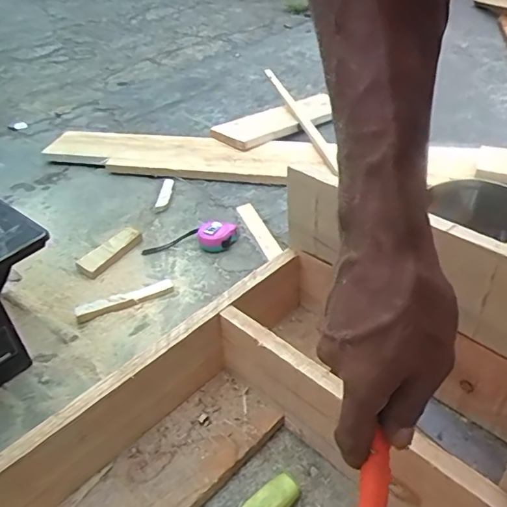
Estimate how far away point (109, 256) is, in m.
0.84
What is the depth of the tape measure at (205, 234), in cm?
86.7
